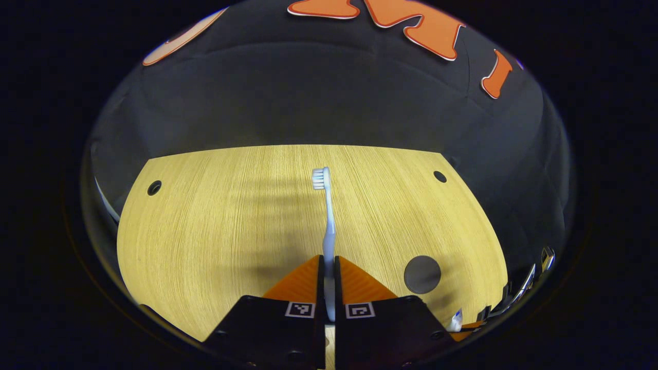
**Guess how far the dark round coaster seen at (422, 274) is from the lens.**
24.5 cm

**Tell me the distance from the viewpoint to the spot at (286, 170).**
36.5 cm

**how far is the dark round coaster seen at (422, 274) from the spot at (413, 201) in real life**
20.6 cm

**What's the length of the vector from the spot at (342, 126) to the spot at (440, 116)?**
31.5 cm

